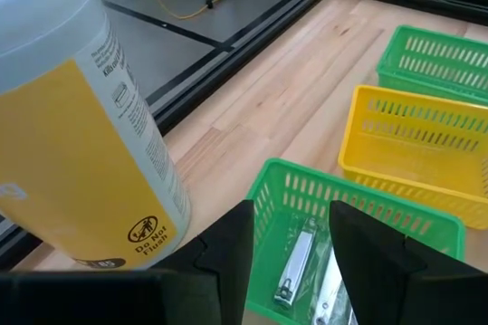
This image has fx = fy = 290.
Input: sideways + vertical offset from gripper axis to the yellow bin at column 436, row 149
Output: right by 0.172 m and down by 0.037 m
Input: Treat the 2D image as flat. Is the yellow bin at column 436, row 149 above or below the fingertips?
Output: above
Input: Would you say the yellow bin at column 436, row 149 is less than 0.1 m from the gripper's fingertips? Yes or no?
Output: no
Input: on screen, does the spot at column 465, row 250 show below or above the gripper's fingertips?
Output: below
